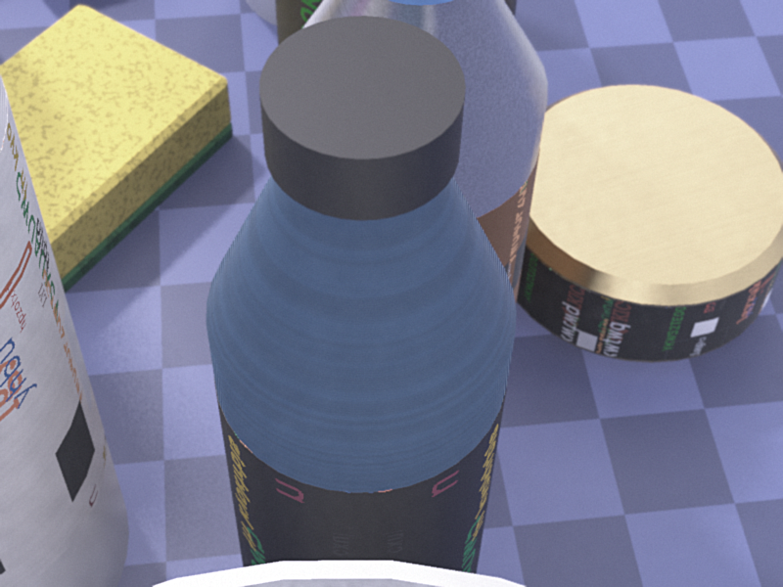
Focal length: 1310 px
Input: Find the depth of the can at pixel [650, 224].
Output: Looking through the camera, the can at pixel [650, 224] is about 36.3 centimeters away.
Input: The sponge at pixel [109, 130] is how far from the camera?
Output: Relative to the camera, the sponge at pixel [109, 130] sits at a depth of 39.3 centimeters.
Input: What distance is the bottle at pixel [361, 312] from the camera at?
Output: The distance between the lens and the bottle at pixel [361, 312] is 20.4 centimeters.
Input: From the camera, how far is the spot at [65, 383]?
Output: The range from the camera to the spot at [65, 383] is 26.7 centimeters.
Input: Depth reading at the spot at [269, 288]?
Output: Looking through the camera, the spot at [269, 288] is about 20.9 centimeters away.
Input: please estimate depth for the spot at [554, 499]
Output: The spot at [554, 499] lies at roughly 34.9 centimeters from the camera.
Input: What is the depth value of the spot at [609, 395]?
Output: The camera sees the spot at [609, 395] at a depth of 37.0 centimeters.
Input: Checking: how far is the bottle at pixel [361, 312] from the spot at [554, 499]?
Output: The direct distance between the bottle at pixel [361, 312] and the spot at [554, 499] works out to 16.2 centimeters.
